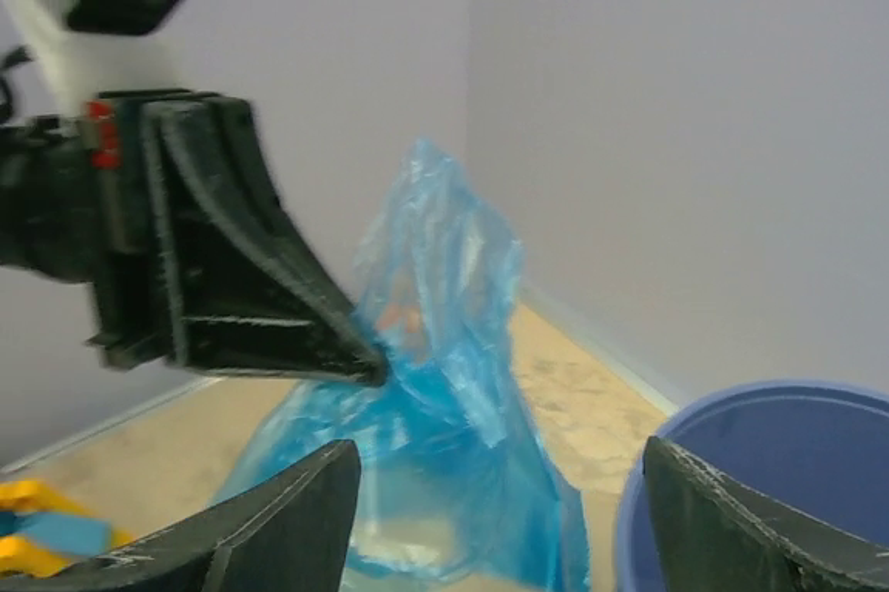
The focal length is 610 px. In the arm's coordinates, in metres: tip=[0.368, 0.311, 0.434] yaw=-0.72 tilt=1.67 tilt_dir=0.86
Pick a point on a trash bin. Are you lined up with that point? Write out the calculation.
Trash bin: pixel (861, 461)
Going straight down, the gripper lands: below the image
Gap right in the image ≈ 0.233 m
Gap up in the image ≈ 0.142 m
Image right, in the arm's axes = (cos(yaw), sin(yaw)) = (cos(-0.72), sin(-0.72)) = (0.752, -0.659)
Image up, in the arm's axes = (-sin(yaw), cos(yaw)) = (0.659, 0.752)
Move = gap right * image right + gap up * image up = 0.233 * (0.752, -0.659) + 0.142 * (0.659, 0.752) = (0.269, -0.047) m
Target = tip + move = (0.368, 0.311) + (0.269, -0.047) = (0.637, 0.264) m
Length of the move = sqrt(0.269^2 + (-0.047)^2) = 0.273 m
Lined up (within 0.02 m)? 0.273 >= 0.02, so no
